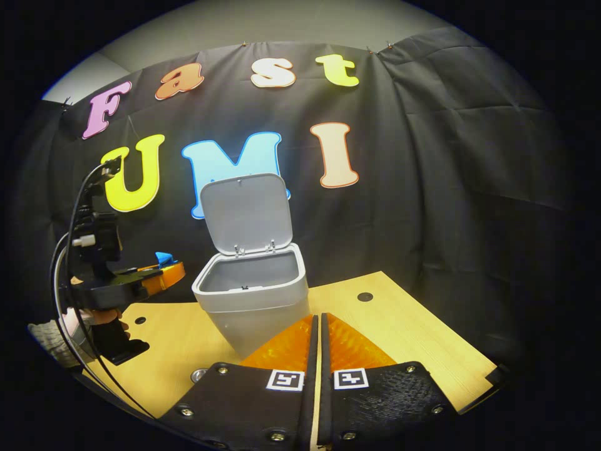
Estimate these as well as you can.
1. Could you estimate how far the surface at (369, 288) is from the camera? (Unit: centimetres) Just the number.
71
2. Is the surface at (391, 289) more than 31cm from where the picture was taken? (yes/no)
yes
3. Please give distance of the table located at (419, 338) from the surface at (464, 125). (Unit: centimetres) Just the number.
89
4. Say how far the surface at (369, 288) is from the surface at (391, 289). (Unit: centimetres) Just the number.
9
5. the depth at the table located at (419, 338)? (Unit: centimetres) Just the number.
40
